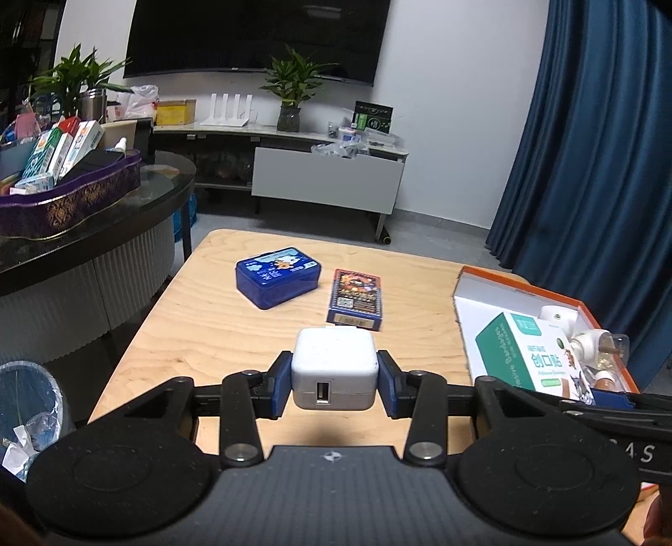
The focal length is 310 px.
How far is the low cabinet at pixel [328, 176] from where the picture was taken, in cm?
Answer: Roughly 122.2 cm.
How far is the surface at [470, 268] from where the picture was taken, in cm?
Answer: Roughly 40.3 cm.
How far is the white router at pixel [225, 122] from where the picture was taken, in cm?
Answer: Roughly 135.4 cm.
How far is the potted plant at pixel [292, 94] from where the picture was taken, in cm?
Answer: Roughly 122.2 cm.
